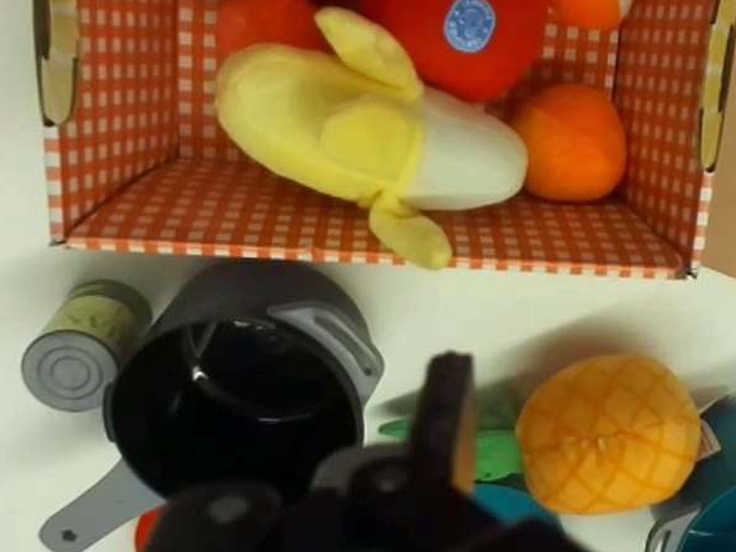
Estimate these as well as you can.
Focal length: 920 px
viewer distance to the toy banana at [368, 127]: 14 inches.
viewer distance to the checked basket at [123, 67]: 16 inches.
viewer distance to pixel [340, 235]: 15 inches.
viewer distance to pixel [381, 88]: 14 inches.
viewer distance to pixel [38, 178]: 19 inches.
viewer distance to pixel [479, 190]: 15 inches.
